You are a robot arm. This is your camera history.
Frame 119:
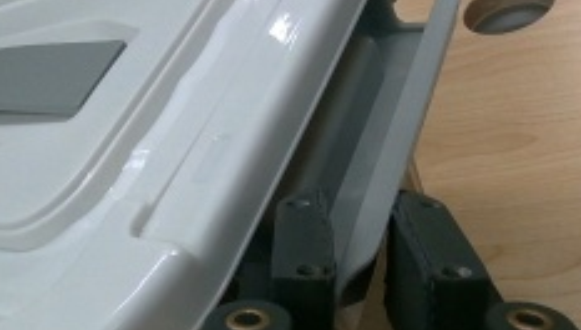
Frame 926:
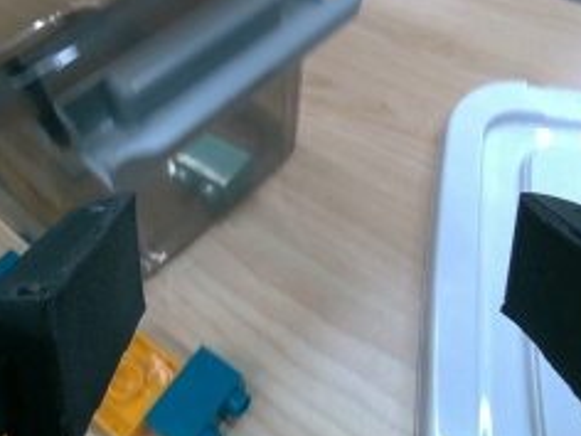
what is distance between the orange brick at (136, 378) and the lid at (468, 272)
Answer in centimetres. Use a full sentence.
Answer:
The direct distance between the orange brick at (136, 378) and the lid at (468, 272) works out to 13.1 cm.
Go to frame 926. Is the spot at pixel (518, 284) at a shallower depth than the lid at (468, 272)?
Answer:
yes
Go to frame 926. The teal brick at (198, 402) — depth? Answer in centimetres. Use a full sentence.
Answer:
The estimated depth of the teal brick at (198, 402) from the camera is 18.5 cm.
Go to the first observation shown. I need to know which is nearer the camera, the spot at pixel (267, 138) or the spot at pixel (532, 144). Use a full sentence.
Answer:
Comparing how far the spot at pixel (267, 138) and the spot at pixel (532, 144) are from the camera, the nearer is the spot at pixel (267, 138).
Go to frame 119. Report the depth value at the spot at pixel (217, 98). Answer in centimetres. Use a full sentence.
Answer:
The range from the camera to the spot at pixel (217, 98) is 12.4 cm.
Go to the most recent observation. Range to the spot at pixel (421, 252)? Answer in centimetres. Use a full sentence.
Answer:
The depth of the spot at pixel (421, 252) is 22.8 cm.
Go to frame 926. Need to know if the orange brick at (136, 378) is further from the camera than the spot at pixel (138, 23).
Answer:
yes
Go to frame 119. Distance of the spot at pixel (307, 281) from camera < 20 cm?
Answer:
yes
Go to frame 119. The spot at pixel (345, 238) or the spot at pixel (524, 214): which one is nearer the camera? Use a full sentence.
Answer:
Between the spot at pixel (524, 214) and the spot at pixel (345, 238), the nearer to the camera turns out to be the spot at pixel (345, 238).
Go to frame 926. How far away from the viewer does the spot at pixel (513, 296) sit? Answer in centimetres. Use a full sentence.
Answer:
The z-distance from the camera to the spot at pixel (513, 296) is 9.7 cm.
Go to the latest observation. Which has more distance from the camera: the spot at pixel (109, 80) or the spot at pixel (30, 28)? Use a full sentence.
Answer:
Between the spot at pixel (30, 28) and the spot at pixel (109, 80), the greater distance from the camera belongs to the spot at pixel (30, 28).
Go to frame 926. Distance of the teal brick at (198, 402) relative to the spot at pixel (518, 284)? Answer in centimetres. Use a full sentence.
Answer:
The 3D distance between the spot at pixel (518, 284) and the teal brick at (198, 402) comes to 12.5 cm.
